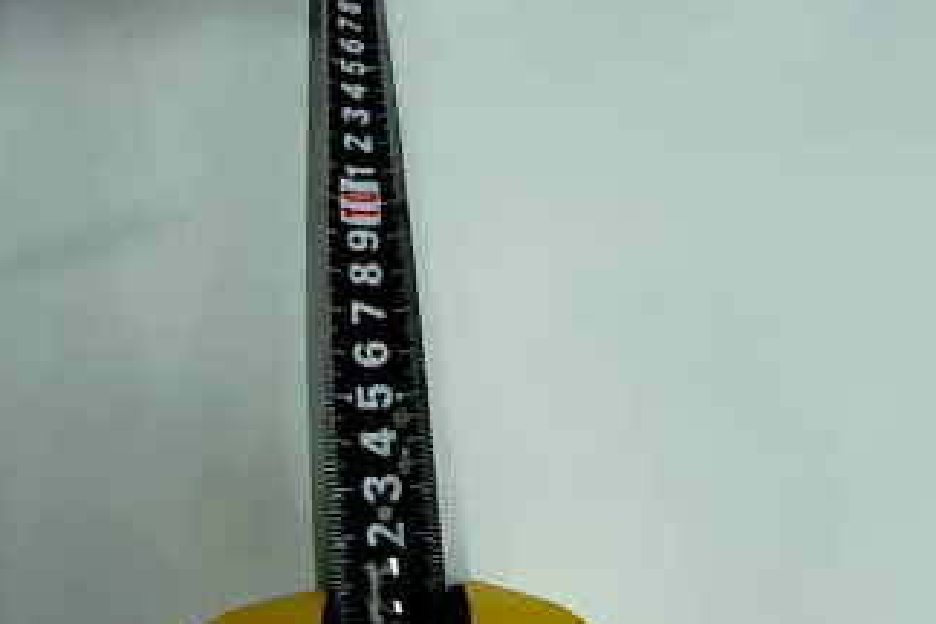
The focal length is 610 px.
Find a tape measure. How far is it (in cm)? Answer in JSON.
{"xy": [382, 541], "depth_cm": 10.8}
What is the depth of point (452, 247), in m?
0.155
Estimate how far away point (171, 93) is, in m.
0.178
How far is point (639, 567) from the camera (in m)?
0.122
